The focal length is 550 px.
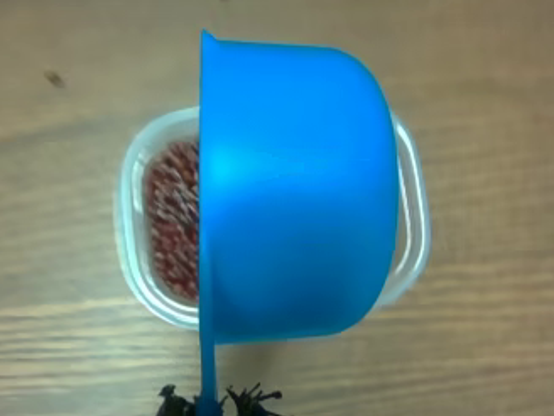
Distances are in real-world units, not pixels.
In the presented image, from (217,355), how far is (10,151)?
0.615ft

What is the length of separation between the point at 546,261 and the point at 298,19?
23.3cm

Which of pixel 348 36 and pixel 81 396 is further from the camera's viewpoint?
pixel 348 36

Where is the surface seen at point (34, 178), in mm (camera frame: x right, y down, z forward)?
(-157, -19, 342)

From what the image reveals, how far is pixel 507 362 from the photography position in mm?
366

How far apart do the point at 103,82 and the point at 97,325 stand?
159 mm

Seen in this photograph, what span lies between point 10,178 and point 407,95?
0.27m

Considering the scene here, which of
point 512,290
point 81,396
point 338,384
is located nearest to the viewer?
point 81,396

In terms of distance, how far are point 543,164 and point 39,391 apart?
1.189 ft

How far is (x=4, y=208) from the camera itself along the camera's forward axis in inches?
13.25

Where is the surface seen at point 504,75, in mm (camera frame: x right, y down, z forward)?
(155, -91, 395)

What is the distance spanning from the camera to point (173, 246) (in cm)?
29.3

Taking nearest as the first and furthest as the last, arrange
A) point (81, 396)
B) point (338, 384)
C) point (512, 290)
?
point (81, 396)
point (338, 384)
point (512, 290)

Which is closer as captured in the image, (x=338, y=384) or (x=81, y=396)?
(x=81, y=396)

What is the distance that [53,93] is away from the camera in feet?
1.15

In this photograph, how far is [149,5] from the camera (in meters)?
0.37

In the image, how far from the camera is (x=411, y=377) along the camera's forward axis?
356 millimetres

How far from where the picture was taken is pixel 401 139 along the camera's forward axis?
0.982ft

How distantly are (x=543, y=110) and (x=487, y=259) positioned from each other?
112mm

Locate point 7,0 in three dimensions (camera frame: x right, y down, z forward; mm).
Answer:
(-181, -139, 357)

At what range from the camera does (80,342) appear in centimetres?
33.1

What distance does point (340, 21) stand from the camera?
1.265 feet
